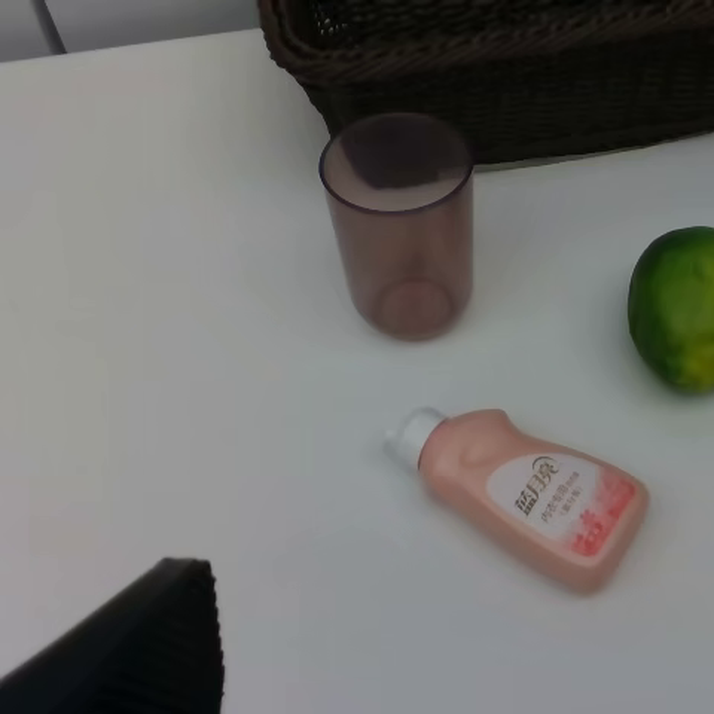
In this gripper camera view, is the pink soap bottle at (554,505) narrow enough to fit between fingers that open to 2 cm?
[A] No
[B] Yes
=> A
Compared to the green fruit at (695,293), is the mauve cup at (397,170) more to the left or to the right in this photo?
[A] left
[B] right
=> A
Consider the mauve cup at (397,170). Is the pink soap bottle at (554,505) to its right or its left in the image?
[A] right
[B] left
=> A
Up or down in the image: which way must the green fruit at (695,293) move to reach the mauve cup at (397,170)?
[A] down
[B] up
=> B
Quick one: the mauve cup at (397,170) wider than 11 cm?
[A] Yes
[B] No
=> B
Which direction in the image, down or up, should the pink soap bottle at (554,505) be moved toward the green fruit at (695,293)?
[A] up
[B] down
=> A
